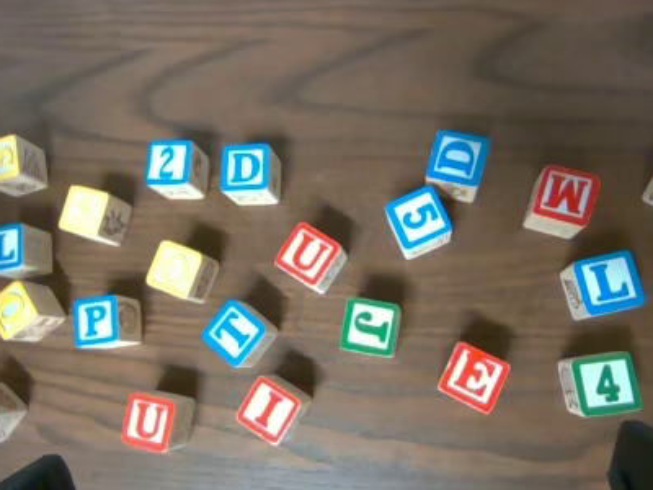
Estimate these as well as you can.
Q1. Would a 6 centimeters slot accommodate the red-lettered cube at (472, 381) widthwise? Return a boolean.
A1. true

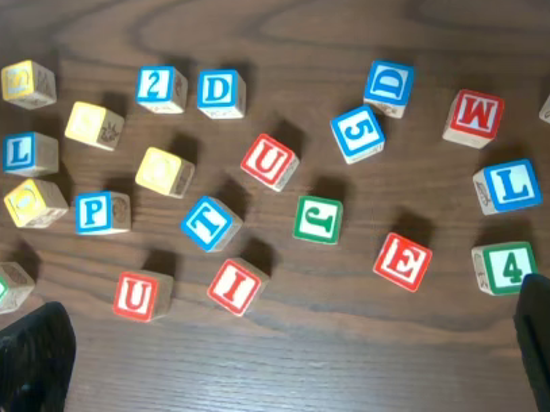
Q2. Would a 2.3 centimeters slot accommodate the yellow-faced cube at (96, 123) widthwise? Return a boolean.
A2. false

